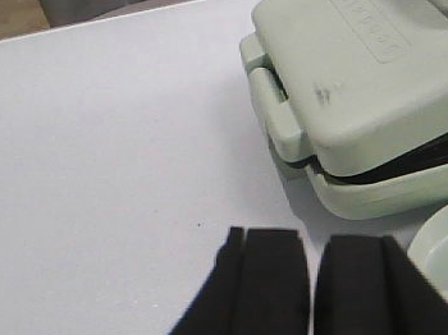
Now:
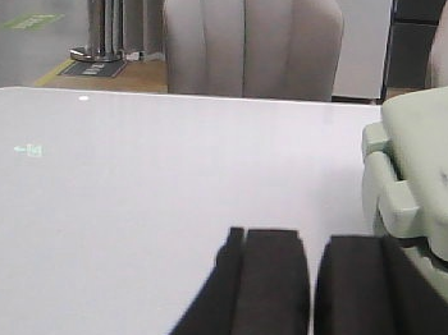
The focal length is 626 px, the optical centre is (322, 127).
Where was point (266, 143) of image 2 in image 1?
[154, 66]
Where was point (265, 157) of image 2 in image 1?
[156, 83]
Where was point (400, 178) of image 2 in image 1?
[283, 96]
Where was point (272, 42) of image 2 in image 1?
out of view
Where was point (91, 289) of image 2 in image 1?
[19, 285]
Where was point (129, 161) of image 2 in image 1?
[18, 129]
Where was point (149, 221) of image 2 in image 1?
[56, 193]
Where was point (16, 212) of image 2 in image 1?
out of view
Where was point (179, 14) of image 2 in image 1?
out of view
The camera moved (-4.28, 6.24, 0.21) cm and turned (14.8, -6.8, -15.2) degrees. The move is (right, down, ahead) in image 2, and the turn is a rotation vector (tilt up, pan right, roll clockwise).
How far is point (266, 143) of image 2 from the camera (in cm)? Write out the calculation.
Same point in image 1: (154, 66)
Lens distortion: small
With the camera's turn undone = (154, 66) rotated by (-14.8, 6.8, 15.2) degrees = (231, 195)
Parallax in y = 195 - 143 = 52 px
Pixels from centre = 195 - 127 = 68 px
Depth = (focal length · move down - pixels from centre · move ahead) / parallax = (626 · 6.24 - 68 · 0.21) / 52 = (3906.24 - 14.28) / 52 = 3891.96 / 52 = 74.8 cm
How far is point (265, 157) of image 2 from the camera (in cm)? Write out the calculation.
Same point in image 1: (156, 83)
Lens distortion: small
With the camera's turn undone = (156, 83) rotated by (-14.8, 6.8, 15.2) degrees = (228, 212)
Parallax in y = 212 - 157 = 55 px
Pixels from centre = 212 - 127 = 85 px
Depth = (focal length · move down - pixels from centre · move ahead) / parallax = (626 · 6.24 - 85 · 0.21) / 55 = (3906.24 - 17.85) / 55 = 3888.39 / 55 = 70.7 cm
